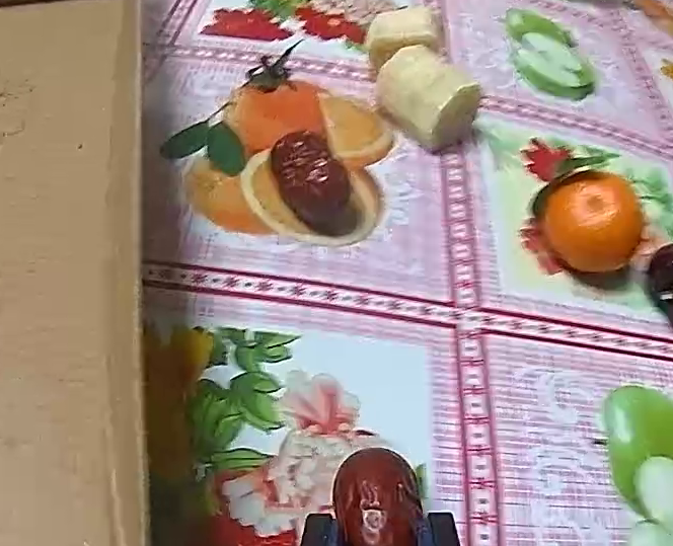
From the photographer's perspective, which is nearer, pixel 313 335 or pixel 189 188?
pixel 313 335

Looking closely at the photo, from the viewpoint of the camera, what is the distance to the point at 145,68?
0.241m

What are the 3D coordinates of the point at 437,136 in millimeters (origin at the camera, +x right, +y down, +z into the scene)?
(36, -51, 226)

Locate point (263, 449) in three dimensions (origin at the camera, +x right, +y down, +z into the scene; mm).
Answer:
(-18, 42, 146)

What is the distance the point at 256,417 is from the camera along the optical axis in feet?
0.495

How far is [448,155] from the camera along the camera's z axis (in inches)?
9.16

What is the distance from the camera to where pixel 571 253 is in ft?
0.634

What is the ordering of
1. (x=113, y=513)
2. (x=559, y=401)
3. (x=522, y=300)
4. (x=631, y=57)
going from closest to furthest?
(x=113, y=513), (x=559, y=401), (x=522, y=300), (x=631, y=57)

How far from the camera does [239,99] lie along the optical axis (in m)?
0.234

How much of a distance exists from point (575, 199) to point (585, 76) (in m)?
0.144

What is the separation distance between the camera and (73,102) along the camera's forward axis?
214 mm

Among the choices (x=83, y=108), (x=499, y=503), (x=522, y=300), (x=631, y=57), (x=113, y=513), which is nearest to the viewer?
(x=113, y=513)

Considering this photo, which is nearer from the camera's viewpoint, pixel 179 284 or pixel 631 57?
pixel 179 284

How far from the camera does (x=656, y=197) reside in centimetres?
24.4

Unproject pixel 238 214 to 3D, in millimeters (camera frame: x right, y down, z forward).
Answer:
(-31, -19, 195)

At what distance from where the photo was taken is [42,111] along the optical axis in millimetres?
208

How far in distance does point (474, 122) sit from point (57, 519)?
211 millimetres

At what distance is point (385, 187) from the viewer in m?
0.214

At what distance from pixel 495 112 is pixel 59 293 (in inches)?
7.42

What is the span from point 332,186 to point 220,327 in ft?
0.176

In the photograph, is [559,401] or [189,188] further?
[189,188]

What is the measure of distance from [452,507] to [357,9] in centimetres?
24.5
